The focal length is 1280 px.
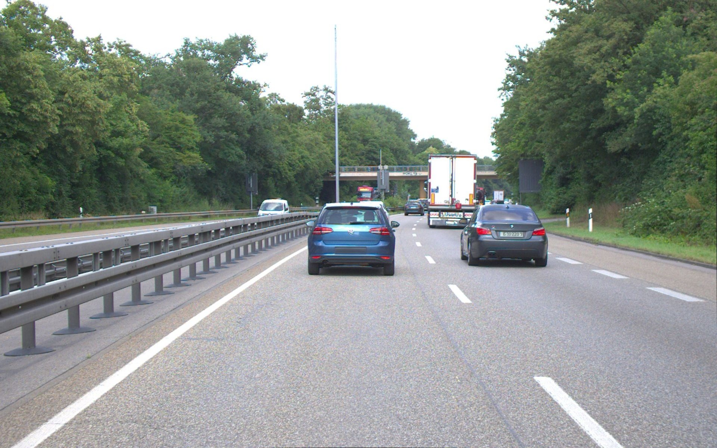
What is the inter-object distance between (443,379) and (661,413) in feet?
7.22

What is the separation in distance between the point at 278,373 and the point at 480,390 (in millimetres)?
1907

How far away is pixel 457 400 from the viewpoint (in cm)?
986

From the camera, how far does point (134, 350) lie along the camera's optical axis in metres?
12.7

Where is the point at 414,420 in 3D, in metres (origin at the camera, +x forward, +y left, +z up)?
(8.95, -0.41, -1.40)

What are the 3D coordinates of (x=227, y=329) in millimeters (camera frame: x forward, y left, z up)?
(14830, 1493, -1270)

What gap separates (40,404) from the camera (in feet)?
30.8

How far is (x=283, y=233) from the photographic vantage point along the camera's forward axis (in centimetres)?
3919

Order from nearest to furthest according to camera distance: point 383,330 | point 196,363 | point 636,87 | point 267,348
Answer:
point 196,363 → point 267,348 → point 383,330 → point 636,87

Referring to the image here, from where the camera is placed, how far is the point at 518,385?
10.6m

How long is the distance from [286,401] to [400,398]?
901 mm

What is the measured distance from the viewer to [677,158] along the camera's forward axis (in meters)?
52.2

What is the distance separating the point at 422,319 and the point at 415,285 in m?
6.44

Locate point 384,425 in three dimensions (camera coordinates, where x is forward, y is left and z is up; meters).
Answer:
(8.74, -0.20, -1.40)

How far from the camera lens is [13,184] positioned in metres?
64.6

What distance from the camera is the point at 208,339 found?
13.8m

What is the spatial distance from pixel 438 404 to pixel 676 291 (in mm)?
13155

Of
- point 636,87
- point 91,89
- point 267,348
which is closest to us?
point 267,348

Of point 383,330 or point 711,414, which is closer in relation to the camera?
point 711,414

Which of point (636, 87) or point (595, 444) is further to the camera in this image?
point (636, 87)

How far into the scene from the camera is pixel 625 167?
209 feet

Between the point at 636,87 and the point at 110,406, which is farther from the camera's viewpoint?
the point at 636,87

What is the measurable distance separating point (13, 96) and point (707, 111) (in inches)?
1297
